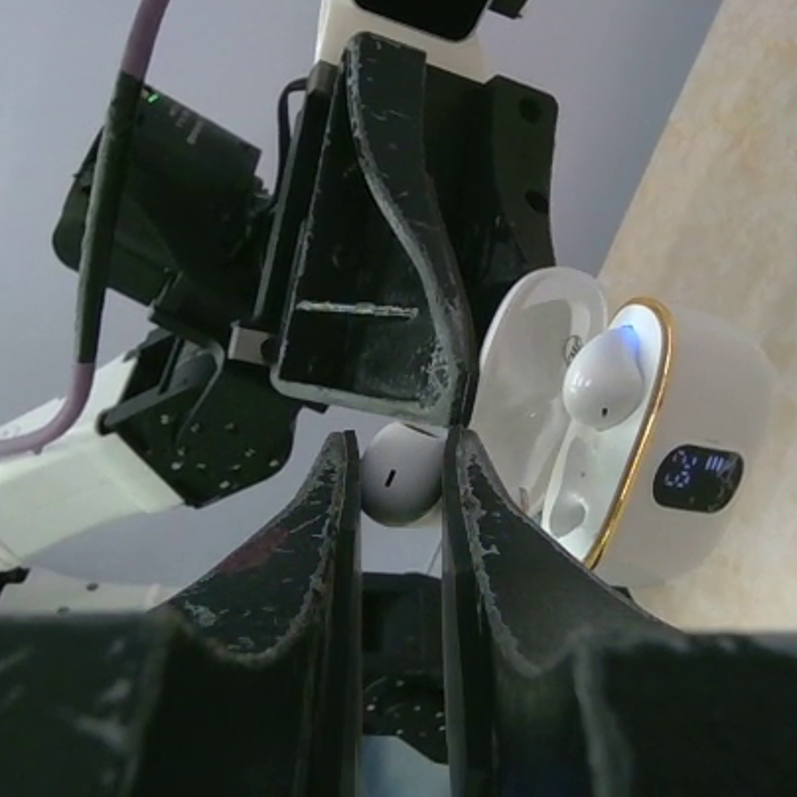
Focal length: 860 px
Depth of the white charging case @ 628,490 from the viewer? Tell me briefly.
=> 14.4 cm, roughly.
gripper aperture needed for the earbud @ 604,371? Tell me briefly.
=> 1.4 cm
